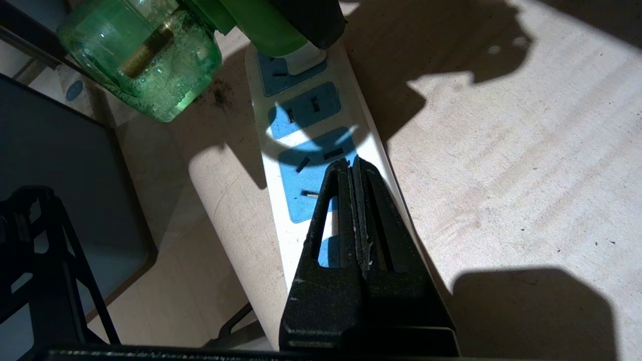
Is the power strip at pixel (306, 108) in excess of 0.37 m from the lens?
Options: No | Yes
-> No
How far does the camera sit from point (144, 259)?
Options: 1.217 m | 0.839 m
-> 1.217 m
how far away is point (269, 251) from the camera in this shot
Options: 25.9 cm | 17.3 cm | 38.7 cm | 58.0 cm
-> 17.3 cm
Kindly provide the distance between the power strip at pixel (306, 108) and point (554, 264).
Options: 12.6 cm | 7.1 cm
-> 12.6 cm
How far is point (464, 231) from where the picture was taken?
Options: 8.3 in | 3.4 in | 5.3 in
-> 5.3 in
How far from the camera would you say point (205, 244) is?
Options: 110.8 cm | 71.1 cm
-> 110.8 cm
